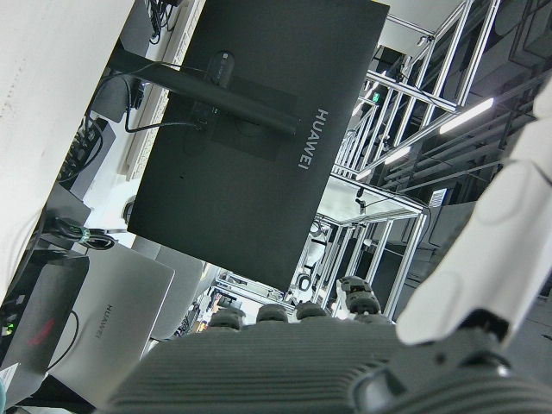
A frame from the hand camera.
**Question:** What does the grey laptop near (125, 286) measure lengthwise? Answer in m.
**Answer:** 0.316

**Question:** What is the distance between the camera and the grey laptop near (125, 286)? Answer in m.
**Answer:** 0.810

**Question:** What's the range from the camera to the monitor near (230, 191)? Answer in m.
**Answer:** 0.700

